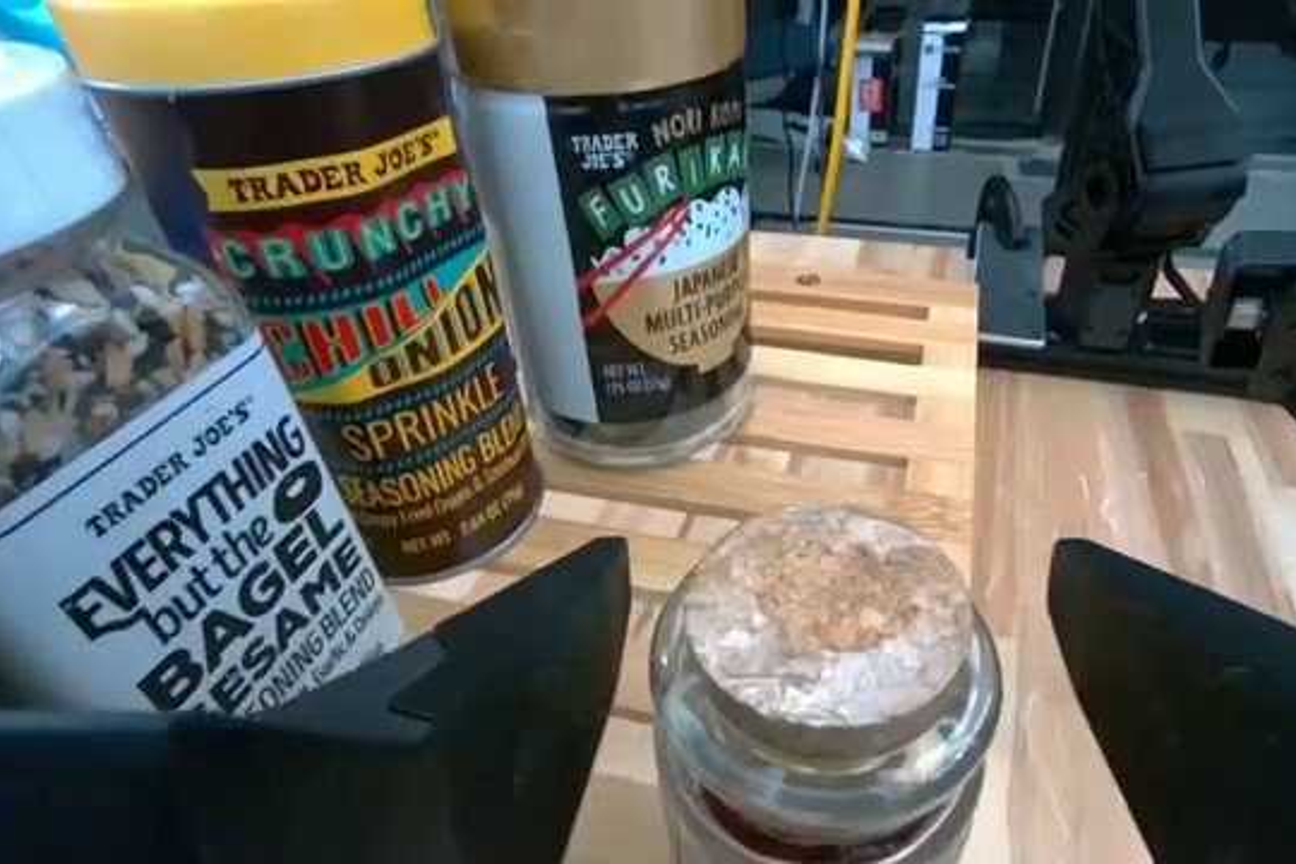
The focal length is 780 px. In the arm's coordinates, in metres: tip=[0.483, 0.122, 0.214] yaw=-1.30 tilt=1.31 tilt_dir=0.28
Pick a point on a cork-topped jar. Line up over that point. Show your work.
Cork-topped jar: pixel (822, 598)
Where the gripper would land: (817, 748)
Offset right in the image ≈ -0.002 m
Offset up in the image ≈ -0.019 m (as if seen from straight overhead; perspective puts the point's pixel above the landing spot)
Image right, in the arm's axes = (cos(yaw), sin(yaw)) = (cos(-1.30), sin(-1.30)) = (0.267, -0.964)
Image up, in the arm's axes = (-sin(yaw), cos(yaw)) = (0.964, 0.267)
Move = offset right × image right + offset up × image up = -0.002 × (0.267, -0.964) + (-0.019) × (0.964, 0.267) = (-0.019, -0.003) m
New position = tip + move = (0.483, 0.122) + (-0.019, -0.003) = (0.464, 0.119) m
Distance to move = √((-0.019)² + (-0.003)²) = 0.019 m
Already lined up (within 0.02 m)? 0.019 < 0.02, so yes
